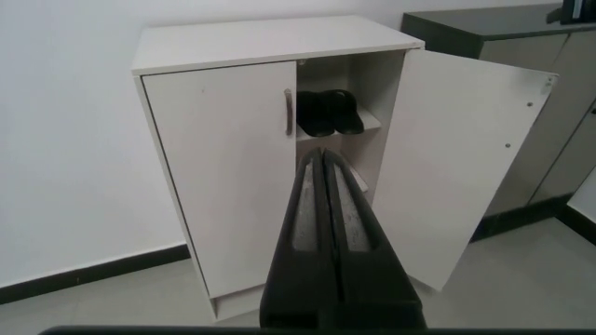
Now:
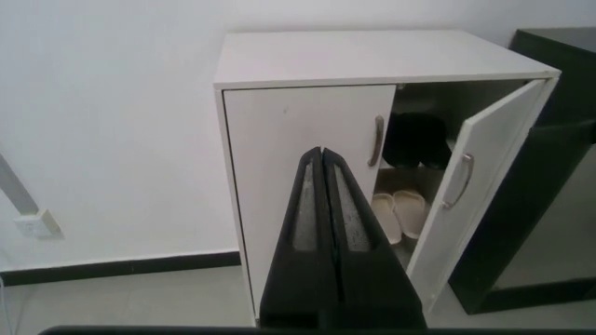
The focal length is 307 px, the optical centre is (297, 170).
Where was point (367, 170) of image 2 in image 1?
[286, 139]
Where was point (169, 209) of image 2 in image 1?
[109, 211]
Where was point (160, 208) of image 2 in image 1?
[100, 211]
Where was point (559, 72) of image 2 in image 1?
[423, 42]
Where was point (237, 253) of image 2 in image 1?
[185, 246]
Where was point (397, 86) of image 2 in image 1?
[297, 62]
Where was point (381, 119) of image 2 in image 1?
[289, 92]
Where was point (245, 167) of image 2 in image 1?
[174, 146]
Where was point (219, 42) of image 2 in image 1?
[137, 38]
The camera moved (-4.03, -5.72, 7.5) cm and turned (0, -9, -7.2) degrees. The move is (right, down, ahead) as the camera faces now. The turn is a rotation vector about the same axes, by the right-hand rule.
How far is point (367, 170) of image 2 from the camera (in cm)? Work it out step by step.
Match in image 1: (286, 139)
Lens distortion: small
Corrected for the turn = (286, 139) rotated by (0, 9, 7.2) degrees = (338, 141)
Disparity in x = 338 - 367 = -29 px
Pixels from centre = 338 - 297 = 41 px
Depth = (focal length × move right - pixels from centre × move ahead) / disparity = (307 × (-4.03) - 41 × 7.5) / (-29) = (-1237.21 - 307.5) / (-29) = -1544.71 / (-29) = 53.3 cm
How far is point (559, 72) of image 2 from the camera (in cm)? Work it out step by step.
Match in image 1: (423, 42)
Lens distortion: small
Corrected for the turn = (423, 42) rotated by (0, 9, 7.2) degrees = (501, 52)
Disparity in x = 501 - 559 = -58 px
Pixels from centre = 501 - 297 = 204 px
Depth = (focal length × move right - pixels from centre × move ahead) / disparity = (307 × (-4.03) - 204 × 7.5) / (-58) = (-1237.21 - 1530) / (-58) = -2767.21 / (-58) = 47.7 cm
